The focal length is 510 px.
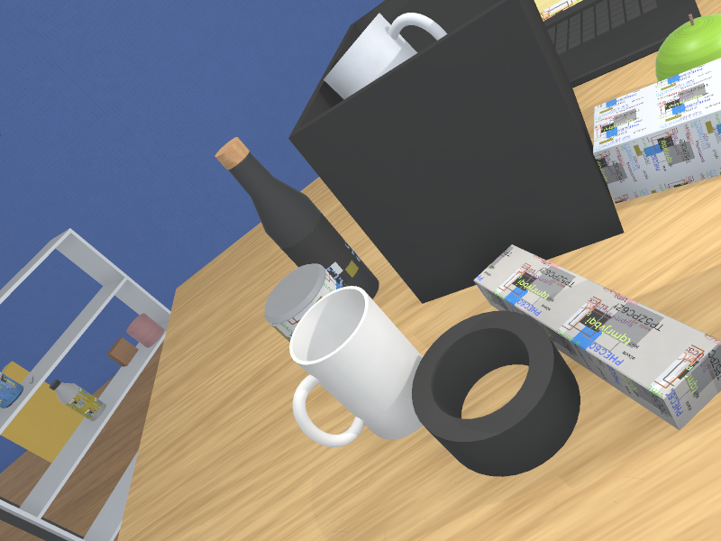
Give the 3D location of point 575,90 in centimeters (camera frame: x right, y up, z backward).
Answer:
(27.5, 23.0, -64.5)

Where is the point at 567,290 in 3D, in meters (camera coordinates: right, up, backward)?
(0.155, -0.015, -0.378)

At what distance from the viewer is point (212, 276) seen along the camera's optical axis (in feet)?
3.201

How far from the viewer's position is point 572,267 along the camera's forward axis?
44.1 cm

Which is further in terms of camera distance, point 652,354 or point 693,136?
point 693,136

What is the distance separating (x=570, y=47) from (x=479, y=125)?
0.428 m

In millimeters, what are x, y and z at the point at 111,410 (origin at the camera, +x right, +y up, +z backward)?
(-733, -412, -1485)

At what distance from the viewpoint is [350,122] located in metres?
0.405

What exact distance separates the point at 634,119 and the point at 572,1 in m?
0.469

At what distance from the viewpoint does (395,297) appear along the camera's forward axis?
568 millimetres

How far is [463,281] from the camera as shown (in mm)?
500

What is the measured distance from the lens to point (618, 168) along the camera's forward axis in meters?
0.436

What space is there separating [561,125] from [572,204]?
7.3 centimetres

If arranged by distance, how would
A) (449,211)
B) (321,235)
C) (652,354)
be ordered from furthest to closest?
(321,235), (449,211), (652,354)

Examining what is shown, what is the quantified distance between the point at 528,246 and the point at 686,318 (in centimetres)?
14.4

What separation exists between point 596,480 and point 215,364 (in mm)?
533

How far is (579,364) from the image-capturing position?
37.1 cm

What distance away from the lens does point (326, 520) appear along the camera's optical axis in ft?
1.344

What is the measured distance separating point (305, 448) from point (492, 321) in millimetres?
226

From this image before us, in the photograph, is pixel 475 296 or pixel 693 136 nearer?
pixel 693 136

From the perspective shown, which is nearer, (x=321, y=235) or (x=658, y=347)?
(x=658, y=347)

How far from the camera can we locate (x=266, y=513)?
1.494 ft

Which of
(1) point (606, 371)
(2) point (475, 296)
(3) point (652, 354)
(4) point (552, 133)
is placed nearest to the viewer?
(3) point (652, 354)
